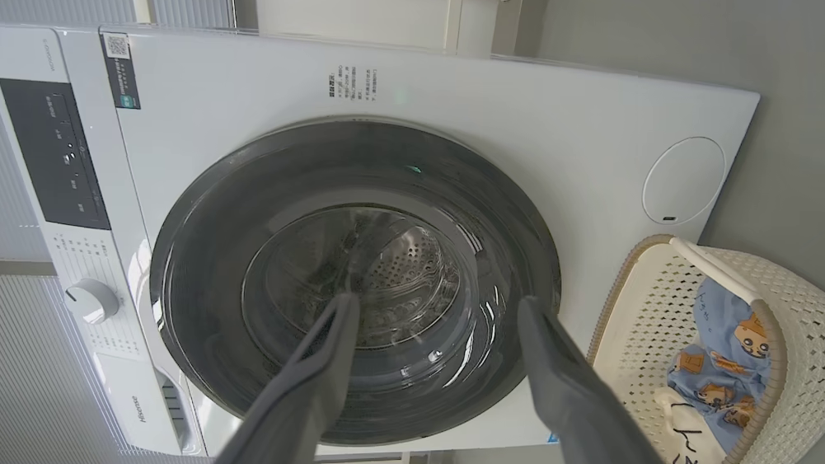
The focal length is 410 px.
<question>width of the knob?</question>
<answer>5.1 cm</answer>
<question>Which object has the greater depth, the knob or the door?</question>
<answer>My answer is the knob.</answer>
